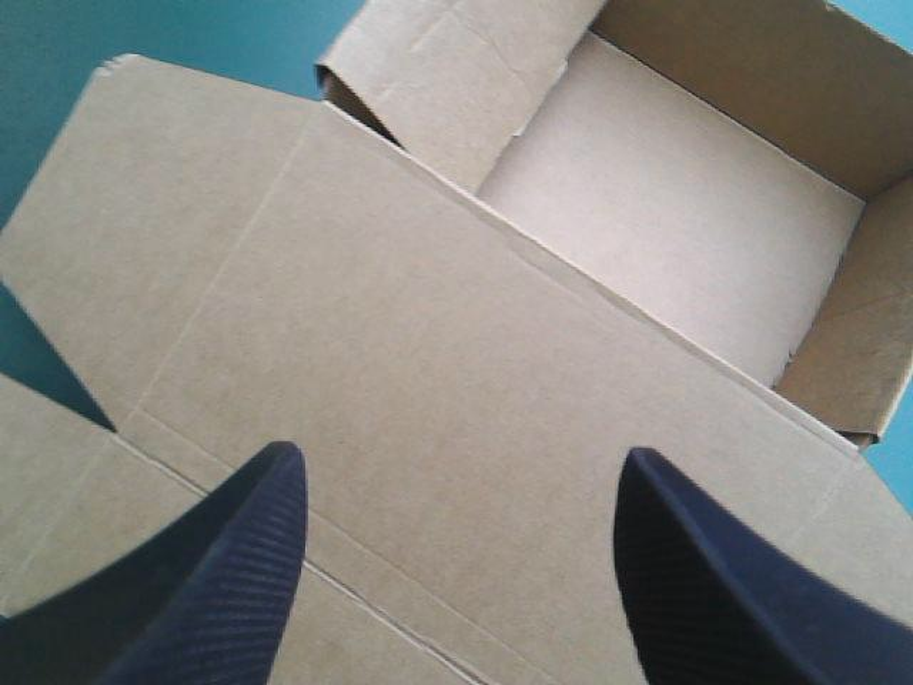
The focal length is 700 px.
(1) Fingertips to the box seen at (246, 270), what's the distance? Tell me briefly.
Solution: My estimate: 9.1 inches.
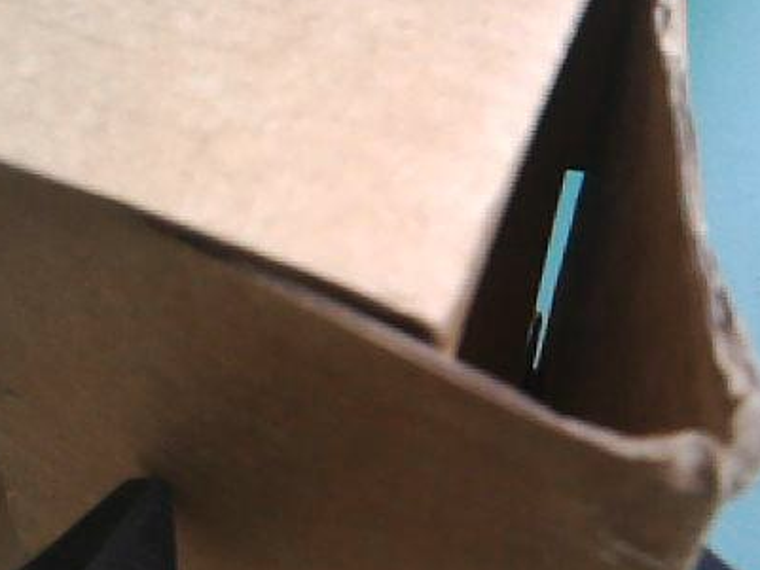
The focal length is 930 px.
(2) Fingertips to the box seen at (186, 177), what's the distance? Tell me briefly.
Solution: My estimate: 2.4 inches.
